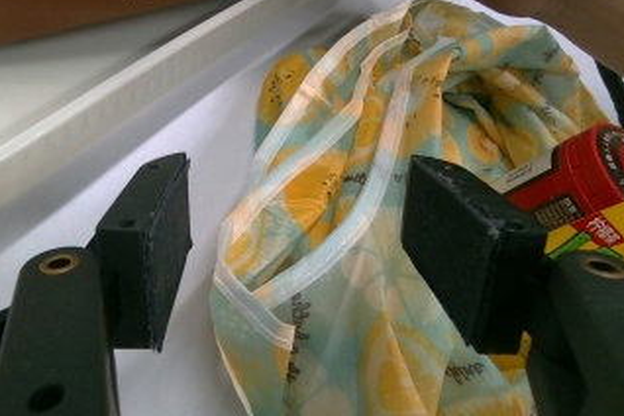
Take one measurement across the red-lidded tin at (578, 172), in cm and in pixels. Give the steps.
Actual size ≈ 3.6 cm
Edge pixels: (566, 141), (594, 211)
Apparent size = √((594 - 566)² + (211 - 141)²) = 75 px
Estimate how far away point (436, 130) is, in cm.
14.0
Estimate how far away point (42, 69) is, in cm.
17.7
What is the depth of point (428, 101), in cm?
14.6
